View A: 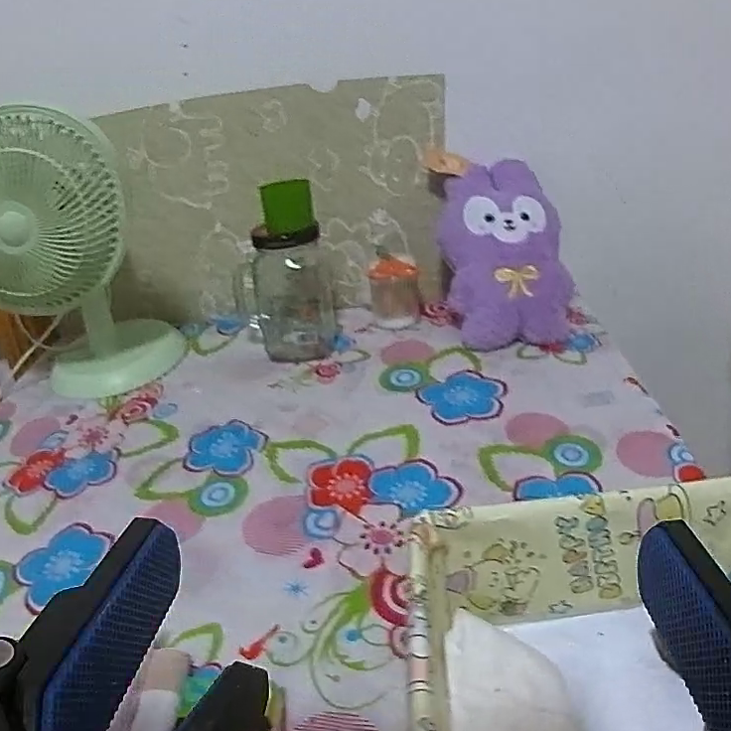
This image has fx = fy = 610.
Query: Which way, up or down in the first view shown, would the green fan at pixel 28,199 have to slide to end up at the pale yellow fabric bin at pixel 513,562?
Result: Down.
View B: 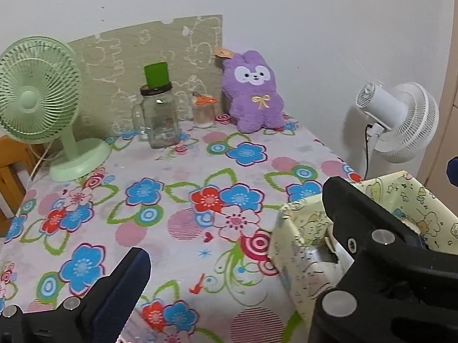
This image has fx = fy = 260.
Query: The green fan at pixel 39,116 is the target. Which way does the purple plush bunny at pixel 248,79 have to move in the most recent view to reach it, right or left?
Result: Left.
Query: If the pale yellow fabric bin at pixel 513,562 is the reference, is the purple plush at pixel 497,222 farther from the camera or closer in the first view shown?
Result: Farther.
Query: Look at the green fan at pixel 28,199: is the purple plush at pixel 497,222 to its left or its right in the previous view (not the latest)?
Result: Right.
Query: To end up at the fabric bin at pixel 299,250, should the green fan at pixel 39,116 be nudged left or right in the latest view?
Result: Right.
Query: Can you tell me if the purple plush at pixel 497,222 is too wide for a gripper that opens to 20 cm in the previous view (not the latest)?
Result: No.
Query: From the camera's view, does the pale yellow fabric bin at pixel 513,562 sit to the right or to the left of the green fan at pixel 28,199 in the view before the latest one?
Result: Right.
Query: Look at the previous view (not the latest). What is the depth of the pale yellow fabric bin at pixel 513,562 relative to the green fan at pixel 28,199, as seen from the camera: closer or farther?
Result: Closer.
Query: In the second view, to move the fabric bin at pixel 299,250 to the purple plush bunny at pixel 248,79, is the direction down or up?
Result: Up.
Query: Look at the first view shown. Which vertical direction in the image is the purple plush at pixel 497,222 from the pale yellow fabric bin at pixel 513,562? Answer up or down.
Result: Up.
